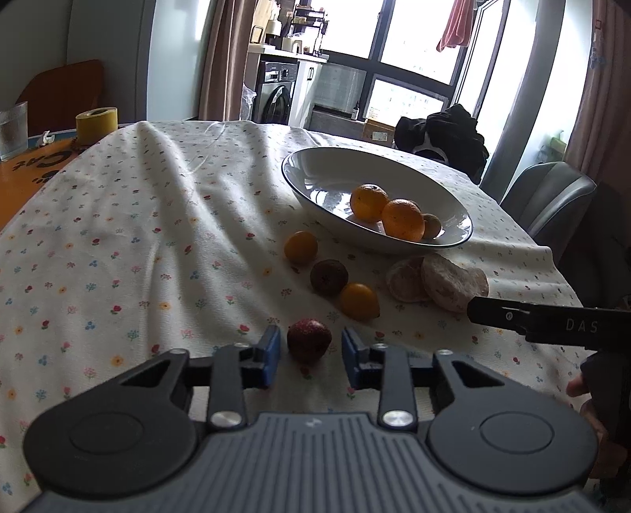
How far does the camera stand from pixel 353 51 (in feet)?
7.379

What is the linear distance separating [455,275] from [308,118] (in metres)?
2.739

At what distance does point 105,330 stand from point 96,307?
22 millimetres

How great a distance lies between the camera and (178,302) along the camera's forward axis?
6.71 inches

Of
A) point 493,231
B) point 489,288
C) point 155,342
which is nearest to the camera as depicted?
point 155,342

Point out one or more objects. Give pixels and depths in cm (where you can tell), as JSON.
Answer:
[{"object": "grey chair", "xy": [552, 205]}, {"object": "small dark red fruit", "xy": [308, 339], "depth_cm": 15.0}, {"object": "brown fruit", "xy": [328, 276], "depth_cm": 19.6}, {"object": "white bowl", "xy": [323, 182], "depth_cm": 32.5}, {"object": "orange kumquat", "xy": [359, 300], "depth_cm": 18.3}, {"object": "glass", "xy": [13, 130]}]

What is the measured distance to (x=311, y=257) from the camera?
0.219m

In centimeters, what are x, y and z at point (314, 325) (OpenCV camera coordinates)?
(0.2, 3.3, 15.4)

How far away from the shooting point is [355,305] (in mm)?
183

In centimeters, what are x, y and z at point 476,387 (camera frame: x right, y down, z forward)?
(5.0, 3.8, 7.3)

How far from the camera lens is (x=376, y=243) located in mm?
222

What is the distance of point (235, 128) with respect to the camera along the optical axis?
47.4cm

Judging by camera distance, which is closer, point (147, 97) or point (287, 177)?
point (287, 177)

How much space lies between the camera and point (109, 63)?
64.4 centimetres

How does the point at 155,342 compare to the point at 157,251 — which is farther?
the point at 157,251

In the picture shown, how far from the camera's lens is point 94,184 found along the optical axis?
0.837 ft

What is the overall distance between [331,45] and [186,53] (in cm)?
208.1

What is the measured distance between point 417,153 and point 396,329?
118.6cm
